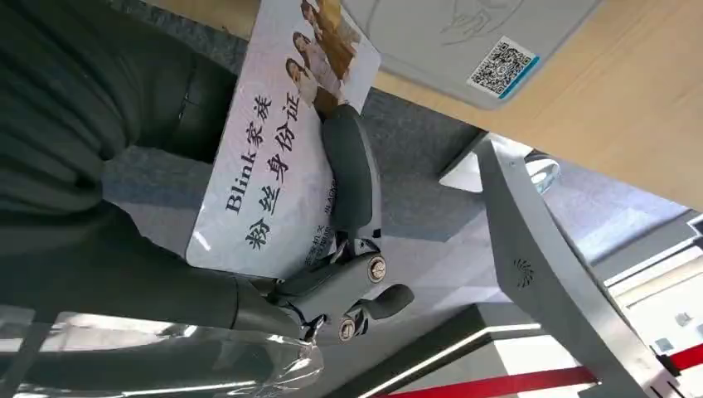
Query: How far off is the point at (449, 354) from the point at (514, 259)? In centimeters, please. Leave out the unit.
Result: 224.5
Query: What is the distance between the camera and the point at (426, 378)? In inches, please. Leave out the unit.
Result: 125.3
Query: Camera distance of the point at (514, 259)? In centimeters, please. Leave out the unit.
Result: 123.5
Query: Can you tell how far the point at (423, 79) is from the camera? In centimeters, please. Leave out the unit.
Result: 14.5
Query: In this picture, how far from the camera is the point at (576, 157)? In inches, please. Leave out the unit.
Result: 10.7
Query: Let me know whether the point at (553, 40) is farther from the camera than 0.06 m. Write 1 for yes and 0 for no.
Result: 1
